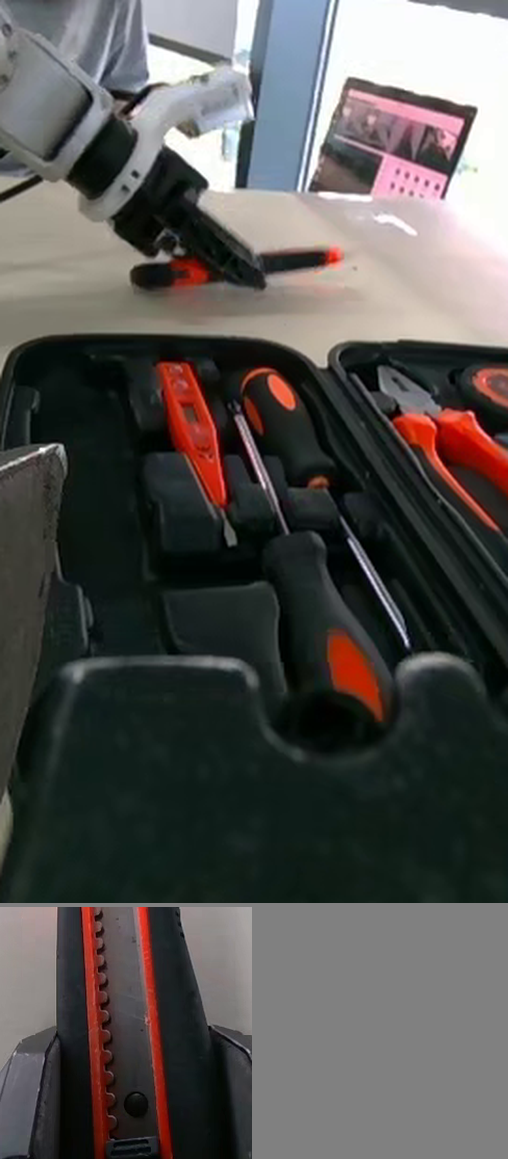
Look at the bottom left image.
Report the depth value at the orange-and-black utility knife located at (127,1029).
(1) 0.09 m
(2) 0.18 m
(1) 0.09 m
For the log: distance between the spot at pixel (94,1032) and the spot at pixel (147,1043) (m)? Roughly is fine.
0.01 m
Between the spot at pixel (228,909) and the spot at pixel (184,1044), what's closest to the camera?
(1) the spot at pixel (228,909)
(2) the spot at pixel (184,1044)
(2) the spot at pixel (184,1044)
please estimate depth for the spot at pixel (94,1032)
(1) 0.21 m
(2) 0.13 m
(3) 0.09 m
(3) 0.09 m
Where along the depth axis is the spot at pixel (135,1002), counting from the camera?
(1) 0.14 m
(2) 0.04 m
(3) 0.09 m
(4) 0.06 m
(3) 0.09 m
